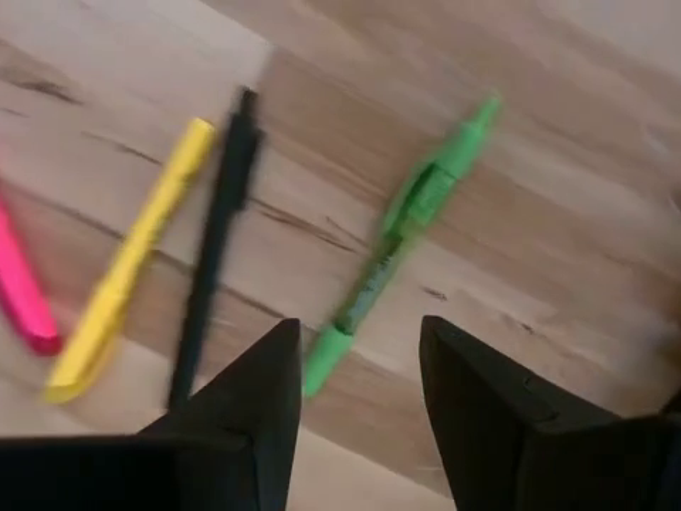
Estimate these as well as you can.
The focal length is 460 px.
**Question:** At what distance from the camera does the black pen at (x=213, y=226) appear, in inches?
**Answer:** That's 6.6 in.

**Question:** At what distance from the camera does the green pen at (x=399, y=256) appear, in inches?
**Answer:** That's 6.8 in.

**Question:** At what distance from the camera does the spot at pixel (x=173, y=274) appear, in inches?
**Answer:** That's 7.1 in.

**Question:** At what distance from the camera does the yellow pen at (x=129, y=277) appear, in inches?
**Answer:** That's 6.9 in.

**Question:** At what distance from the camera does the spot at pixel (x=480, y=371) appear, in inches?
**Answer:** That's 3.0 in.

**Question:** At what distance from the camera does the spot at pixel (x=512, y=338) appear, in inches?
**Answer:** That's 7.3 in.

